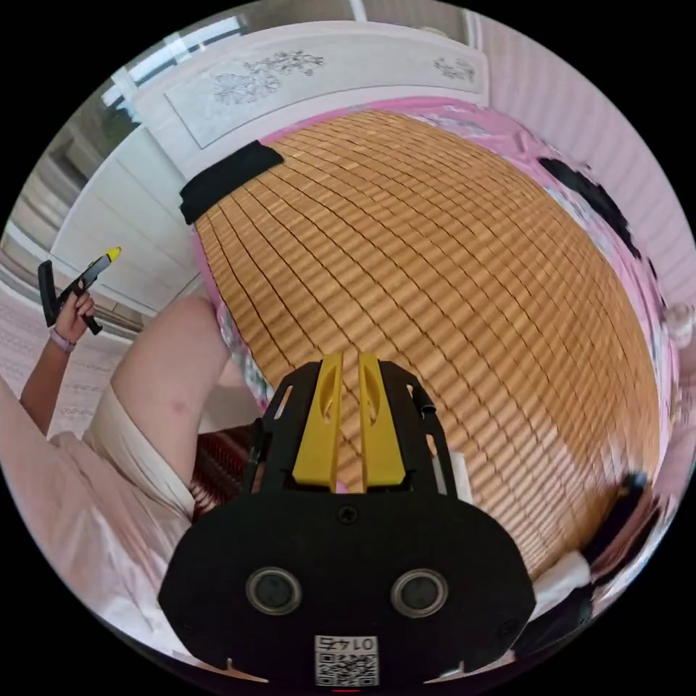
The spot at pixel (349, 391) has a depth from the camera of 231 millimeters.
